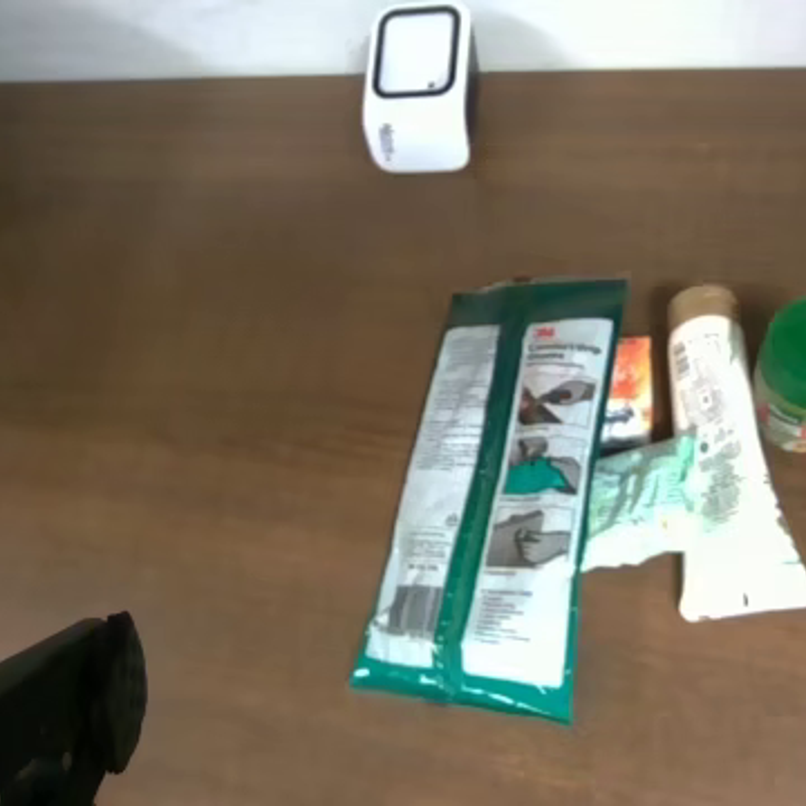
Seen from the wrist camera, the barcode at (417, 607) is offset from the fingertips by 40mm to the left.
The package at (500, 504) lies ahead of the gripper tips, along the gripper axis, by 312mm.
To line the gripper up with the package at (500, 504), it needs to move 9mm to the right.
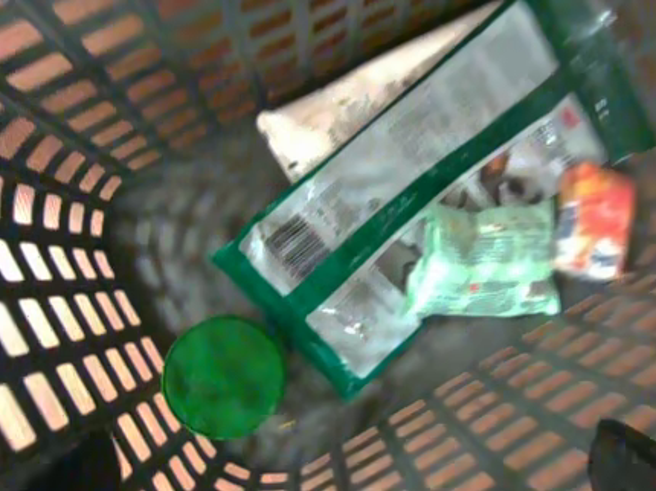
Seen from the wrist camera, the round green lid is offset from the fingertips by 73mm to the left.
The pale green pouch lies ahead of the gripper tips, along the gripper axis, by 222mm.
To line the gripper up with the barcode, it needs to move 42mm to the left.
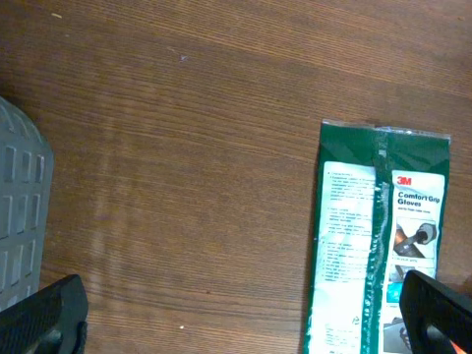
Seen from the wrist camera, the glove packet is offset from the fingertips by 134mm to the right.
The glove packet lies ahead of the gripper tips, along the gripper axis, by 183mm.
